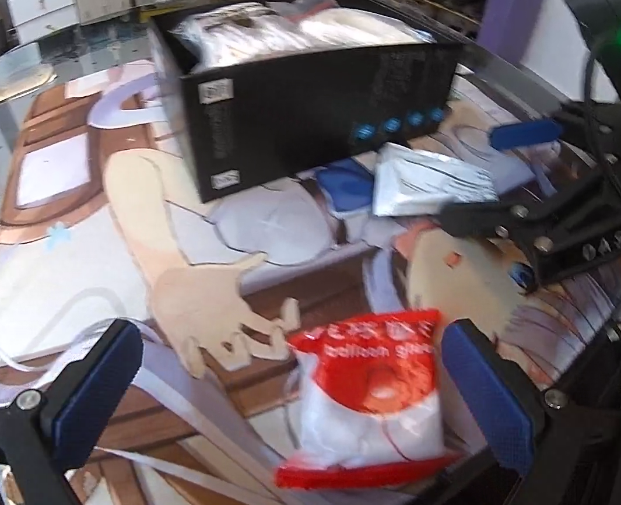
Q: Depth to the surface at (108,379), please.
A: roughly 8.1cm
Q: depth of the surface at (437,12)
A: roughly 143.4cm
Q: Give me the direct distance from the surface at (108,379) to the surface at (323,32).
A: roughly 21.1cm
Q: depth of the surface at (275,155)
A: roughly 18.3cm
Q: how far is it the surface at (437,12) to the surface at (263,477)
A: roughly 195.9cm
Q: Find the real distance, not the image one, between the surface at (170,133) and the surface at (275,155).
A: roughly 8.8cm
